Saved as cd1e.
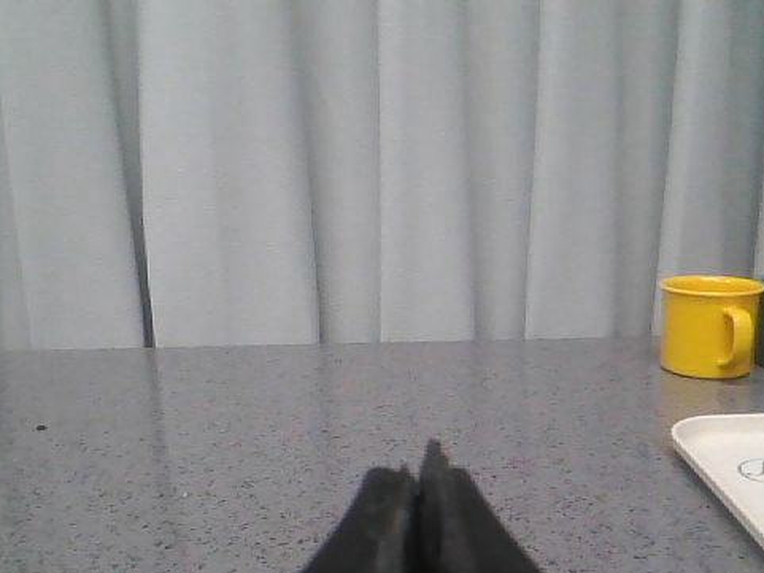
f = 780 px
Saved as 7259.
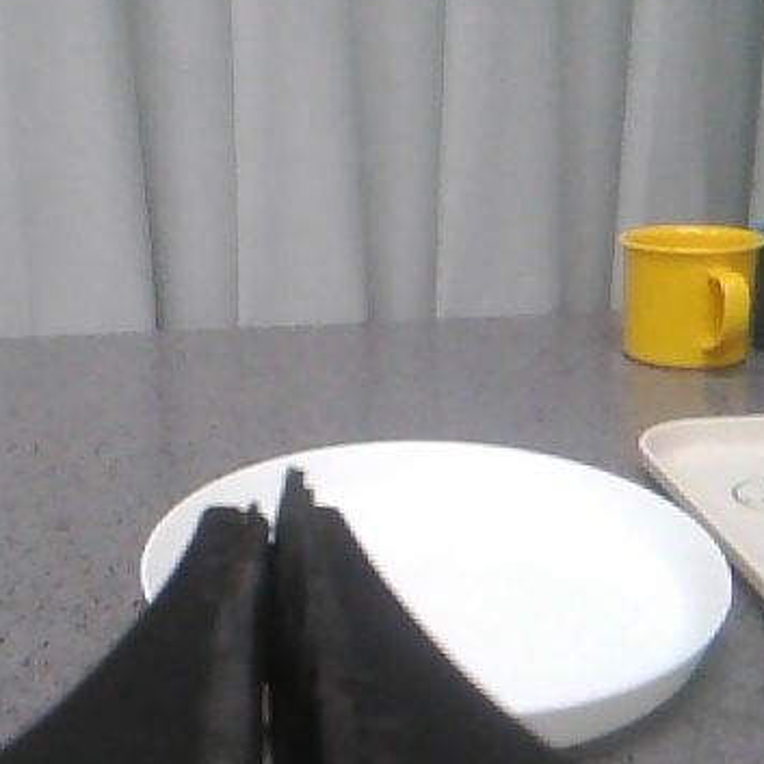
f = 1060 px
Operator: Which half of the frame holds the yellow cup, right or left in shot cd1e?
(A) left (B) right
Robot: B
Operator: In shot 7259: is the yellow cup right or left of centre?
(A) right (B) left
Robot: A
